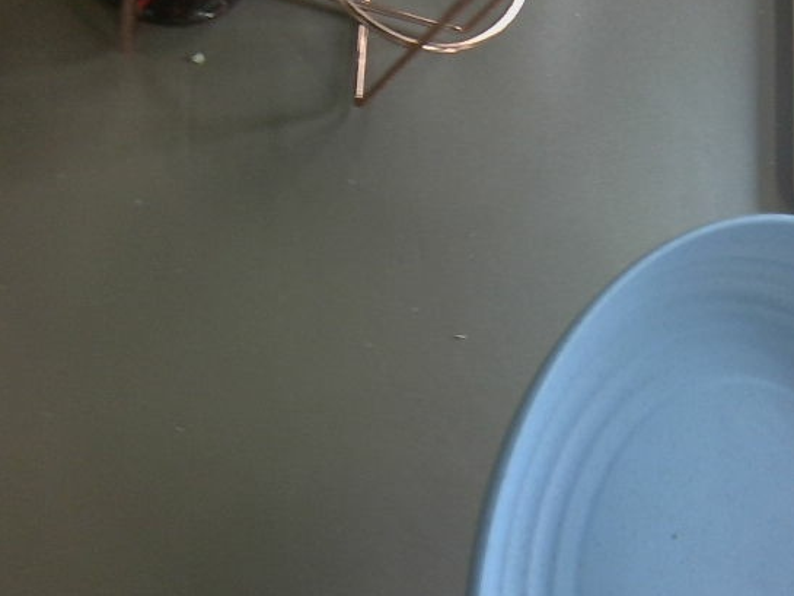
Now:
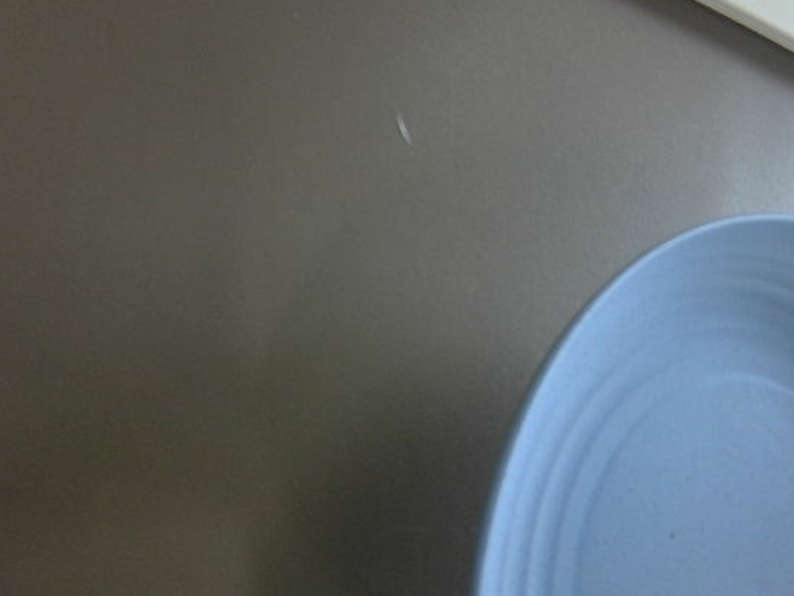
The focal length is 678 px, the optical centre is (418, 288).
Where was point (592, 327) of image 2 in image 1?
moved
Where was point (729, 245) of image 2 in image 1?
moved
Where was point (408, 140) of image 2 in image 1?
hidden
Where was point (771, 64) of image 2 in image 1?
out of view
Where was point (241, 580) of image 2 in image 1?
out of view
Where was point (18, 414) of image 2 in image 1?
out of view
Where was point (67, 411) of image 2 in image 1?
out of view
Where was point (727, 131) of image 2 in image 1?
out of view
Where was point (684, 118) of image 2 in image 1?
out of view
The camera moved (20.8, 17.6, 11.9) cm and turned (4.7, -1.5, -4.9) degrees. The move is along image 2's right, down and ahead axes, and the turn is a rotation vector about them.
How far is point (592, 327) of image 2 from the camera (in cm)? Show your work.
Match in image 1: it moved, so can't triangulate
Estimated depth ≈ 17.1 cm
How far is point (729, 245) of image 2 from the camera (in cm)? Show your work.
Match in image 1: it moved, so can't triangulate
Estimated depth ≈ 18.6 cm
